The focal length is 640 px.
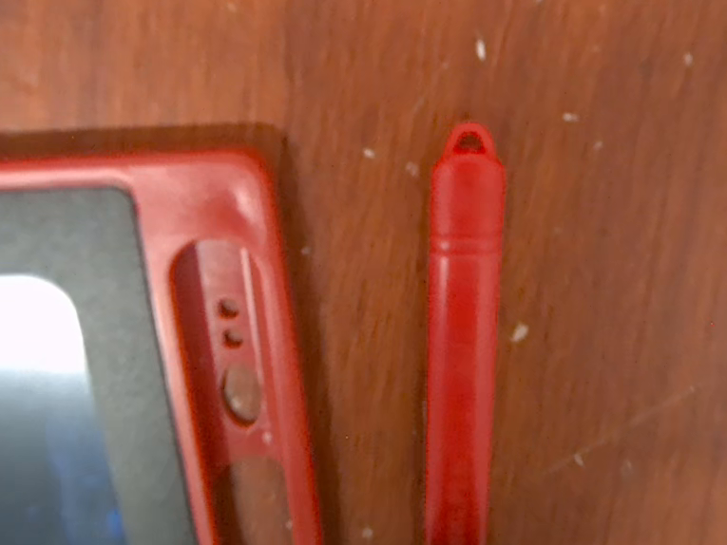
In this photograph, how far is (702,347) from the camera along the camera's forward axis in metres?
0.087

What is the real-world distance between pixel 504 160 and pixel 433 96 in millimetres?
12

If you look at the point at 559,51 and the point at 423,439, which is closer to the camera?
the point at 559,51

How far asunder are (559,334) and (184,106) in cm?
5.5

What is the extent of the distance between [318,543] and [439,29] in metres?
0.068

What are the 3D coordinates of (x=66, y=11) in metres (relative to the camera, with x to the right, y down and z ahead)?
(-0.031, -0.026, 0.074)

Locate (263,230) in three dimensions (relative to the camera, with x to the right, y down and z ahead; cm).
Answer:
(-1.1, -0.5, 7.8)

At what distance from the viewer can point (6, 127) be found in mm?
79

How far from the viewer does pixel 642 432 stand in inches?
3.65

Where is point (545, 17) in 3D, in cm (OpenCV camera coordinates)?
(2.2, -2.8, 7.2)

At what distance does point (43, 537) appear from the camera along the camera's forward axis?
9.6 centimetres

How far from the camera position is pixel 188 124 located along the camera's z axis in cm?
7.8

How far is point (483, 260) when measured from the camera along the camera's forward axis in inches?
3.06

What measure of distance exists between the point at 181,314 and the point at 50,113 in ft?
0.084

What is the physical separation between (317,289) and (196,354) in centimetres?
1.7

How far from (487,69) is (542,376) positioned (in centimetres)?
4.1

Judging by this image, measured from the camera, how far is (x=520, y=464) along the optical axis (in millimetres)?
95

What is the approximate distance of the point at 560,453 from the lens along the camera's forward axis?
0.309 ft

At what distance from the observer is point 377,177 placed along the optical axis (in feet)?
0.260
